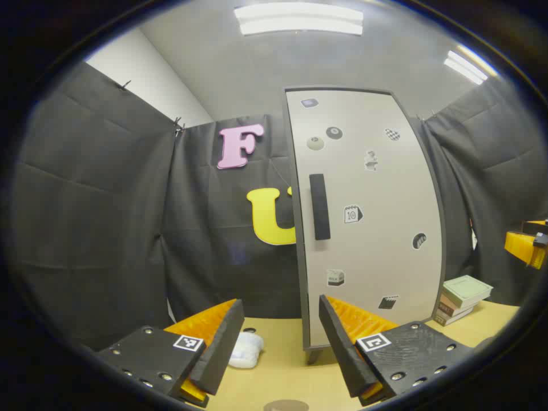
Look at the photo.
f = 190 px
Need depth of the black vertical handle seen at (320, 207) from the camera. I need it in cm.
33.7 cm.

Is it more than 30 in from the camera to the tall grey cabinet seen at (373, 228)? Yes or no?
No.

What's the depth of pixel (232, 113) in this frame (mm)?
2570 mm.

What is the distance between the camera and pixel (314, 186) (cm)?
34.6 cm.

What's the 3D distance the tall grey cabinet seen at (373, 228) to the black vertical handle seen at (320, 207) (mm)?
136 mm.

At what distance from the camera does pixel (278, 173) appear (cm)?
98.7 cm.

